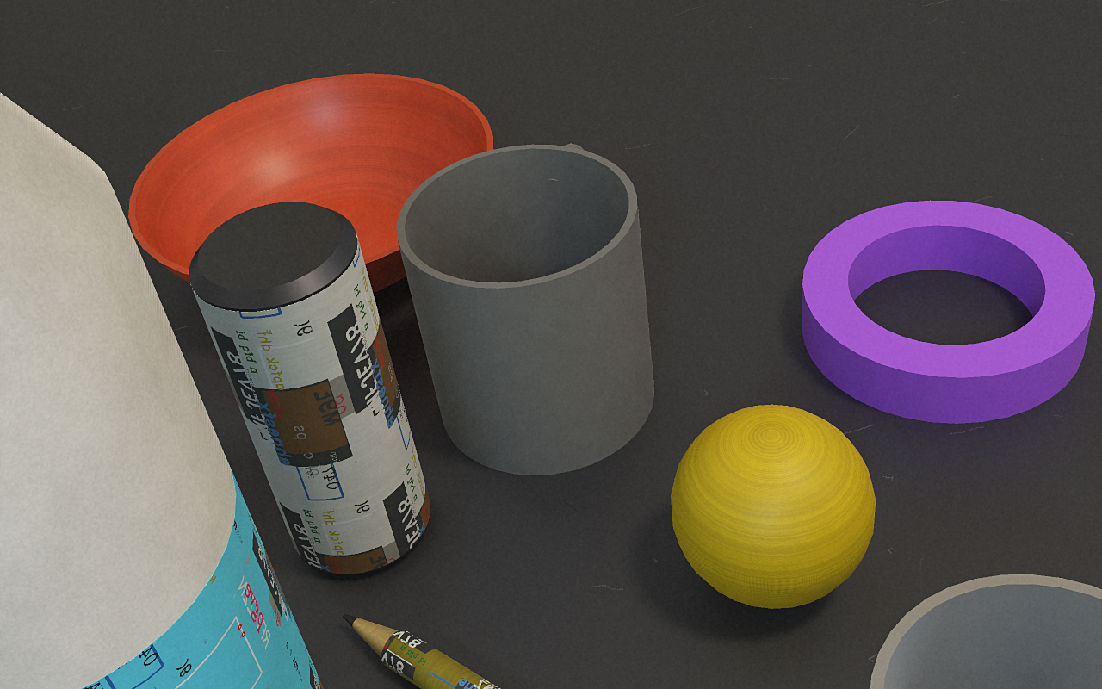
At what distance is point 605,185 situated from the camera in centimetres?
48.1

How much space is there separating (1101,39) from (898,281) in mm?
236

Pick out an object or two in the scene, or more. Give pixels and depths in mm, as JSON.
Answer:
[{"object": "mug", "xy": [536, 338], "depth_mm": 441}]

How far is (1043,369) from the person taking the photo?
470 mm

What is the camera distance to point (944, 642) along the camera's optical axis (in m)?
0.318

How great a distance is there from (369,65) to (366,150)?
12.3 centimetres

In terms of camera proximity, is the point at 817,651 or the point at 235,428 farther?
the point at 235,428

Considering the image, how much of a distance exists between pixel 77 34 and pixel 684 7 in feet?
1.311

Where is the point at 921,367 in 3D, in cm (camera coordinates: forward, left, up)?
(47.2, -13.9, -0.9)

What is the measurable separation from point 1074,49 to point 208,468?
1.860 ft

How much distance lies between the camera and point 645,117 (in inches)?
26.42

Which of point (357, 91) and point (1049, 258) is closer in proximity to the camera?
point (1049, 258)

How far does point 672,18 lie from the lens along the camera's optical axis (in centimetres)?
75.0

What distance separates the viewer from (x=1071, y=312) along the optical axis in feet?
1.589

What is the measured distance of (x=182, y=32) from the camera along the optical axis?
0.816 meters

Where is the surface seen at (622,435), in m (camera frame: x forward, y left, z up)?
(0.489, -0.028, -0.035)

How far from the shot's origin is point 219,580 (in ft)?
0.879

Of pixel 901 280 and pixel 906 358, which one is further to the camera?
pixel 901 280
